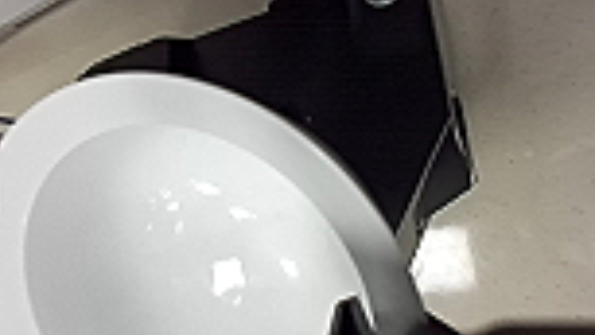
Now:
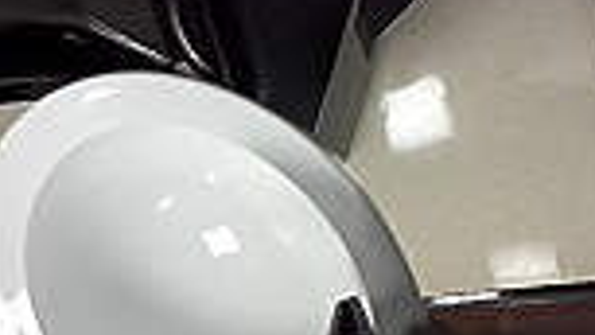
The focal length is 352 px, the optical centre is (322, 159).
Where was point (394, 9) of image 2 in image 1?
[450, 193]
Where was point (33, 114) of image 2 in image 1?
moved
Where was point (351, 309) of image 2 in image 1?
on the gripper
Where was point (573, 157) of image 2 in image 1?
out of view
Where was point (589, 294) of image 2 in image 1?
out of view
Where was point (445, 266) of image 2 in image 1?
out of view
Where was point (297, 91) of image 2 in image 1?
hidden
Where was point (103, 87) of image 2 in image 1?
moved
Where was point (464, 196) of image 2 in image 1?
out of view
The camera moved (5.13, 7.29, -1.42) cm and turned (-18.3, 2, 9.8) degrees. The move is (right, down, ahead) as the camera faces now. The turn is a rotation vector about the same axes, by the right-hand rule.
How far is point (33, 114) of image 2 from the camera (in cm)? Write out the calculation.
Match in image 1: it moved, so can't triangulate
Estimated depth ≈ 14.0 cm
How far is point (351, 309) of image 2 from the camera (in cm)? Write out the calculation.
Match in image 1: it moves with the camera, so can't triangulate
Estimated depth ≈ 11.4 cm
